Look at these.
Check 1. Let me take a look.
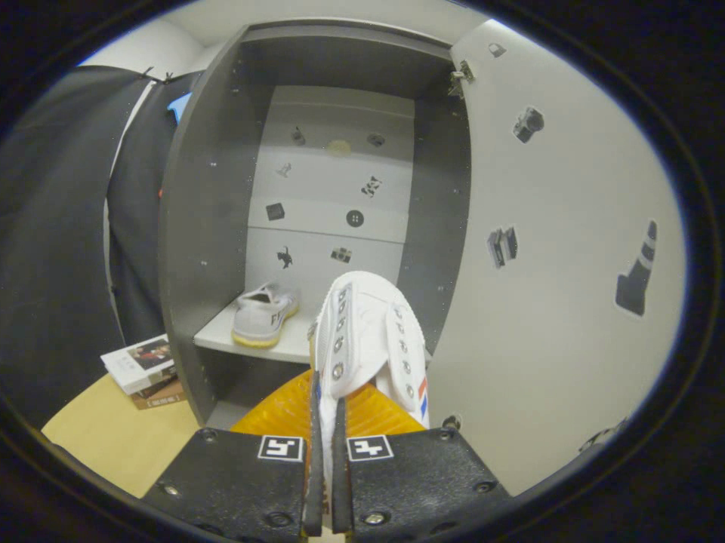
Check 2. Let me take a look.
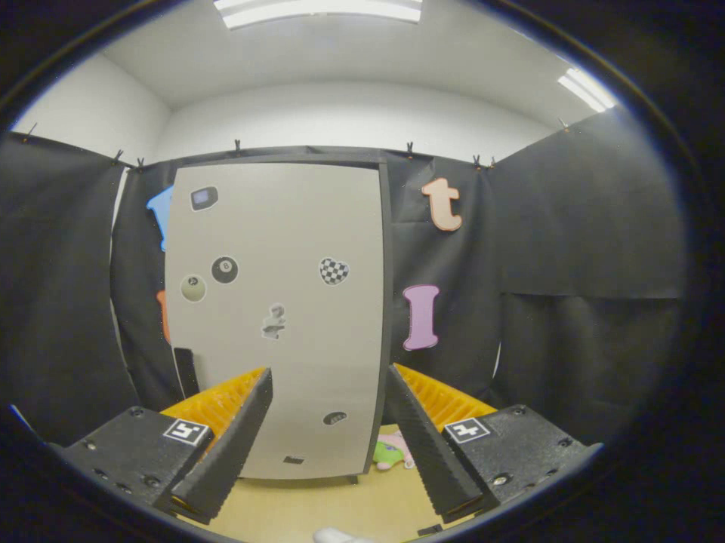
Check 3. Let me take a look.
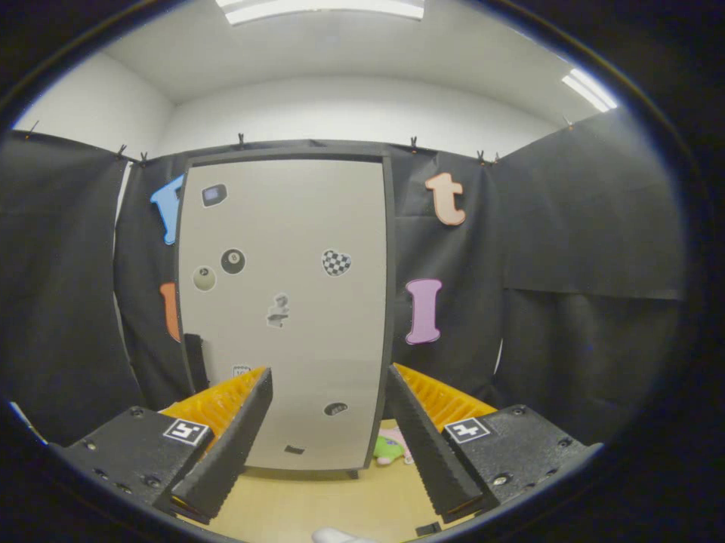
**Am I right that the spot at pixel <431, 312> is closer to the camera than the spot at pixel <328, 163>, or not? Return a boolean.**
False

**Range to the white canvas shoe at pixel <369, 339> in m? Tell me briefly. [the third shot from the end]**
It's 0.13 m away.

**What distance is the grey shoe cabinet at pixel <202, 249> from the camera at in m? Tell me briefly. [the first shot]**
Roughly 0.29 m from the viewpoint.

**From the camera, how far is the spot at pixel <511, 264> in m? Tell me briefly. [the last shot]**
The camera is 0.97 m from the spot at pixel <511, 264>.

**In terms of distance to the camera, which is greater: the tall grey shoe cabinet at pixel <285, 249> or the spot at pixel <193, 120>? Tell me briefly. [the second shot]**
The spot at pixel <193, 120> is deeper.

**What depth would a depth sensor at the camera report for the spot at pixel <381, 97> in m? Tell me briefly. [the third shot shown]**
Estimated at 1.02 m.

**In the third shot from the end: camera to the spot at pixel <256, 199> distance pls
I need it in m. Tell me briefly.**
It's roughly 0.47 m from the lens.

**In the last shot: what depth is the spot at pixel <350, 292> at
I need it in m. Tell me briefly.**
Looks like 0.39 m.

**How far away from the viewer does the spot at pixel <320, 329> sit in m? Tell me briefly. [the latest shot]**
Roughly 0.38 m.

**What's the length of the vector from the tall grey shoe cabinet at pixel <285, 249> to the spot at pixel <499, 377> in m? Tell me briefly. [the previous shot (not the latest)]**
1.20 m

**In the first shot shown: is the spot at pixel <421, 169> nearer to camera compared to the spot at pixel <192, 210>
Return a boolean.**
False

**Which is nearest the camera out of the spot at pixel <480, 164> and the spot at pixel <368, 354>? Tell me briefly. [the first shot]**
That would be the spot at pixel <368, 354>.

